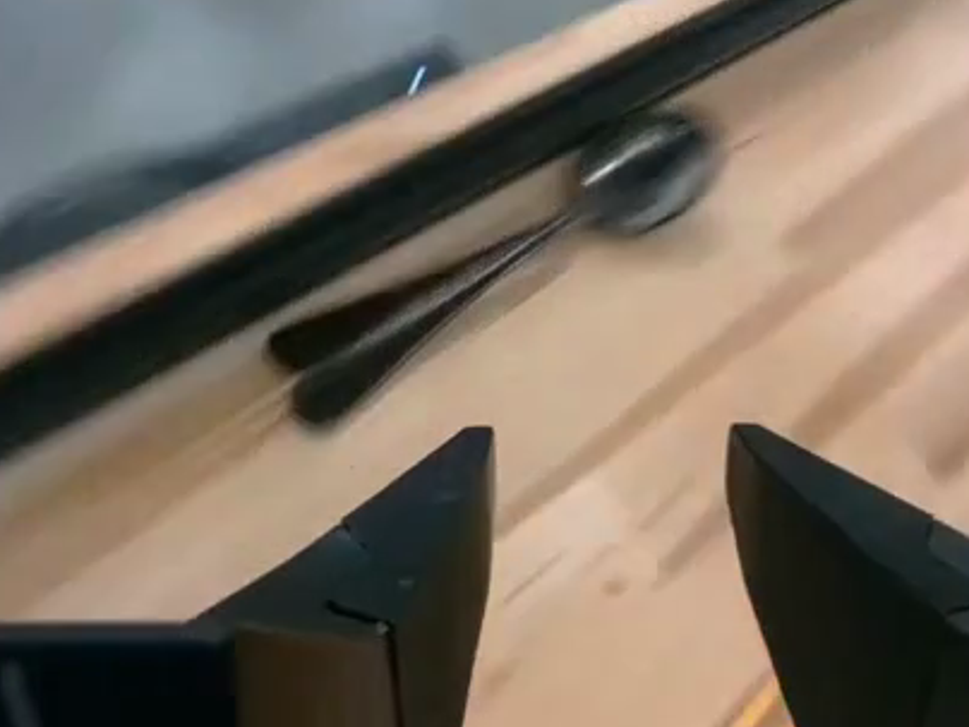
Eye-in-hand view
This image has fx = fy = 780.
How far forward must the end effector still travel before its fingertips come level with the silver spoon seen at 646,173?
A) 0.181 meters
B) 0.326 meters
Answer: A)
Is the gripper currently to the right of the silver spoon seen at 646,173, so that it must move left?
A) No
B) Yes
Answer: A)
